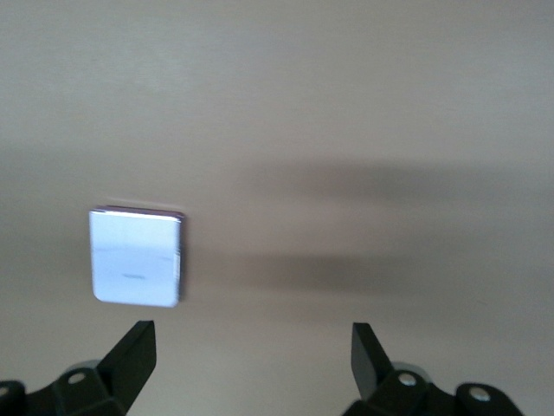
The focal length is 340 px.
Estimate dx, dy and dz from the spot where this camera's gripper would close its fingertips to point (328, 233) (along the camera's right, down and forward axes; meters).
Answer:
(0.053, -0.039, 0.127)

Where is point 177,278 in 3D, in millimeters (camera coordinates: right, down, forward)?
(-88, 60, 290)

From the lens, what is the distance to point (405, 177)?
0.28 m

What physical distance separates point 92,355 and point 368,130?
0.34 metres

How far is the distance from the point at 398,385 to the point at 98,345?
0.32 m

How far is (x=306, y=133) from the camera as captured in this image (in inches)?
10.63

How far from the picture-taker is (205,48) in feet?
0.84

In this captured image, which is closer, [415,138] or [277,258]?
[415,138]

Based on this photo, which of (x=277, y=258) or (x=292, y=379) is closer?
(x=277, y=258)

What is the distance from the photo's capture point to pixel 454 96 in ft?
0.85

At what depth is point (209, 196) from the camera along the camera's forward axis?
28.5 centimetres

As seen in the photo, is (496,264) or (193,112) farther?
(496,264)

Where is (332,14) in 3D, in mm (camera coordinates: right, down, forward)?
(40, -145, 247)

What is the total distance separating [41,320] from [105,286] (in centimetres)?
9.6

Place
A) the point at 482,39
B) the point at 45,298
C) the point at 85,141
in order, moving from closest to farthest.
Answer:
the point at 482,39
the point at 85,141
the point at 45,298

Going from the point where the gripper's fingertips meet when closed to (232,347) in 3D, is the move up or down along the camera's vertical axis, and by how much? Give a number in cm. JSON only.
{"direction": "down", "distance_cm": 7.5}

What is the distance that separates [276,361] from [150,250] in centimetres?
16.3

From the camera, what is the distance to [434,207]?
283 mm

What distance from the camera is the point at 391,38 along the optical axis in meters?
0.25

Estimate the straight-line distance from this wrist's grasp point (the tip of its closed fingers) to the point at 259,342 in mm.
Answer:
172

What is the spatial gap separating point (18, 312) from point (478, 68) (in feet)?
1.50

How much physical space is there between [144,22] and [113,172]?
120 millimetres

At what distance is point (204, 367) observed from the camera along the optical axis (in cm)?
33.0

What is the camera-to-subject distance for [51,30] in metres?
0.26

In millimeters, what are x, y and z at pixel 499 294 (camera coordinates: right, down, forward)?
(201, 77, 302)

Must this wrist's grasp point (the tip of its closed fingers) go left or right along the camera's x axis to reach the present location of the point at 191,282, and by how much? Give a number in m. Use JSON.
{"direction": "left", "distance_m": 0.069}

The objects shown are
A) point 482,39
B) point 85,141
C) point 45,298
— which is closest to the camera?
point 482,39
